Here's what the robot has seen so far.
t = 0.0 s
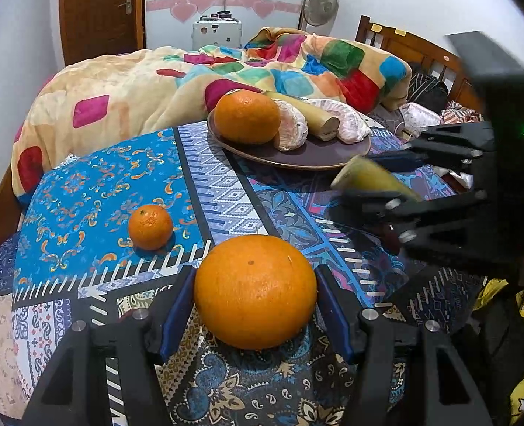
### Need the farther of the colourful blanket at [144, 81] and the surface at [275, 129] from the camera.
the colourful blanket at [144, 81]

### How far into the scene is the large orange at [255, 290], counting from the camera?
3.5 in

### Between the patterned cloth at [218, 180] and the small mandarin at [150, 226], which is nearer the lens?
the small mandarin

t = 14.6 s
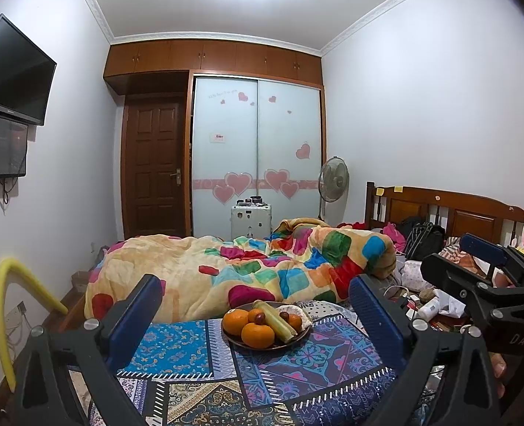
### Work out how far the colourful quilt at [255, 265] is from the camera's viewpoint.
36.8 in

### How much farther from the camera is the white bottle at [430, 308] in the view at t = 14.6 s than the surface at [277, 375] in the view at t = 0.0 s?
21.3 in

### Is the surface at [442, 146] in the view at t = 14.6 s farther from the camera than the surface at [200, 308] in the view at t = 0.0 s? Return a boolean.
true

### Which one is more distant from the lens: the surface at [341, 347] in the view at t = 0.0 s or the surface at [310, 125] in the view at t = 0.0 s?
the surface at [310, 125] in the view at t = 0.0 s

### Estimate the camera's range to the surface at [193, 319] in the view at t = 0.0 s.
4.7 in

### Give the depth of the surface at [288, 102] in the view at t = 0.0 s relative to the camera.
9.5 in

